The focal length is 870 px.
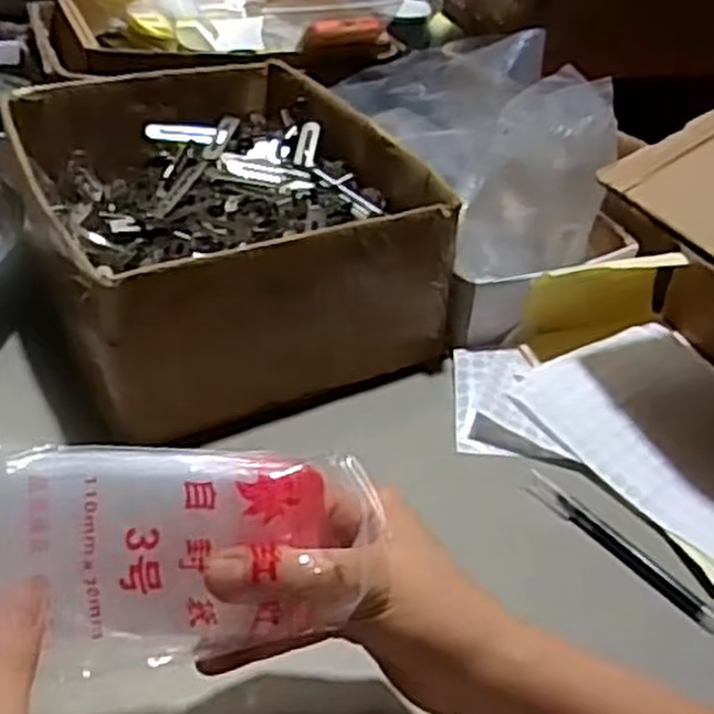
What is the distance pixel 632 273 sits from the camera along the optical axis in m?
0.649

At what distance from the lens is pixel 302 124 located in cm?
74.3

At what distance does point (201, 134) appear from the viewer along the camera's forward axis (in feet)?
2.478

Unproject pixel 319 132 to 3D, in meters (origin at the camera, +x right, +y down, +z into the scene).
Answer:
(-0.030, -0.187, 0.731)

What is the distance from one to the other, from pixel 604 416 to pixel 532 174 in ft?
0.585

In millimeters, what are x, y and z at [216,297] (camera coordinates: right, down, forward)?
(-83, -35, 517)

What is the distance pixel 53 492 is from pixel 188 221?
364mm

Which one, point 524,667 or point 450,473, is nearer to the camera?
point 524,667

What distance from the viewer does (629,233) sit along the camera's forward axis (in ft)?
2.207

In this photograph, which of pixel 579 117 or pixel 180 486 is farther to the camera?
pixel 579 117

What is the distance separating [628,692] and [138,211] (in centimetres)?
52.9

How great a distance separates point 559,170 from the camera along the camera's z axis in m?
0.600

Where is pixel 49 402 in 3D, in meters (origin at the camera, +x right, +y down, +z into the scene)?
(-0.203, 0.031, 0.584)

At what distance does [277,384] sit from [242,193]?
0.180m

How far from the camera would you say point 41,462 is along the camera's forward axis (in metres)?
0.352

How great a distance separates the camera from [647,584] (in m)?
0.491

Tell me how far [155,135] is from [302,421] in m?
0.314

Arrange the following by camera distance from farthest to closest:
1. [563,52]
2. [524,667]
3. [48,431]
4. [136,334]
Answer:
[563,52] > [48,431] > [136,334] > [524,667]

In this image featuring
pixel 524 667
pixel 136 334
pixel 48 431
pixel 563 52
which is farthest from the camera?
pixel 563 52

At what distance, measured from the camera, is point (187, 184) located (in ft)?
2.349

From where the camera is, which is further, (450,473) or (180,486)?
(450,473)

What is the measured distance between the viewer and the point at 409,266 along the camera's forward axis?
583 millimetres

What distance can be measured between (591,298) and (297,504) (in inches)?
15.05
